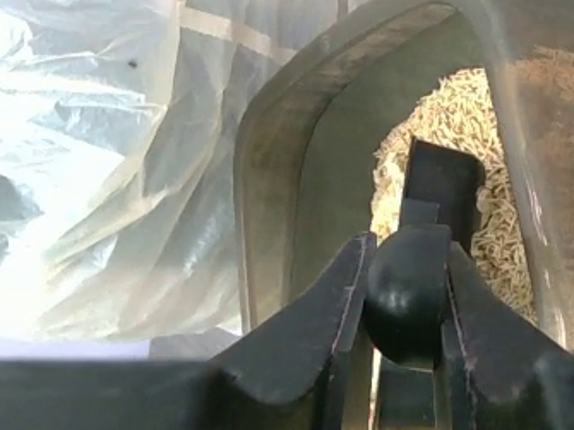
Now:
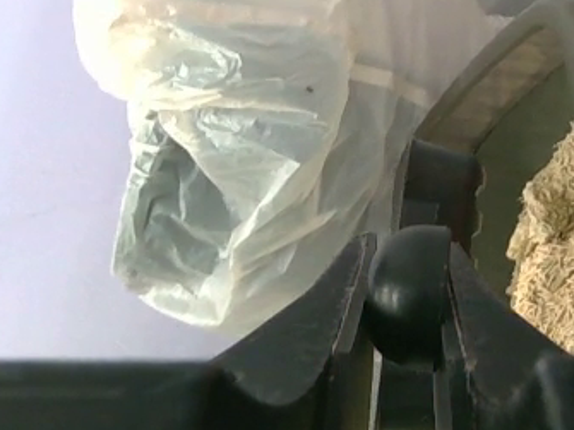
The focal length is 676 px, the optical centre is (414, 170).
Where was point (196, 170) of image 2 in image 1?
out of view
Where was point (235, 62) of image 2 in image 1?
[22, 33]
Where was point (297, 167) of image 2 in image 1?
[121, 159]
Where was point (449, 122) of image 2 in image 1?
[306, 80]
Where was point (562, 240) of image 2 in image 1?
hidden
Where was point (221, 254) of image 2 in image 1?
[13, 244]
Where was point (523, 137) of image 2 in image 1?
[383, 91]
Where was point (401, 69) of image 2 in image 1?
[240, 13]
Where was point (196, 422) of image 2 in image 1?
on the gripper
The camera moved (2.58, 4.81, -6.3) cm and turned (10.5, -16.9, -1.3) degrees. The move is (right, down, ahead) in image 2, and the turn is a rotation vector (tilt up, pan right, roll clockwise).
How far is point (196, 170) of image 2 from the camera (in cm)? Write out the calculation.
In image 1: out of view, so can't triangulate
Depth by eye ≈ 41.4 cm
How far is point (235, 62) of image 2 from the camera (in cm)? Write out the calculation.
In image 1: (22, 33)
Lens distortion: small
Corrected for the turn = (22, 33) rotated by (-10.5, 16.9, 1.3) degrees = (262, 162)
Parallax in y = 162 - 62 = 100 px
Pixels from centre = 162 - 170 = -8 px
Depth = (focal length * move down - pixels from centre * move ahead) / parallax = (676 * 4.81 - (-8) * (-6.3)) / 100 = (3251.56 - 50.4) / 100 = 3201.16 / 100 = 32.0 cm
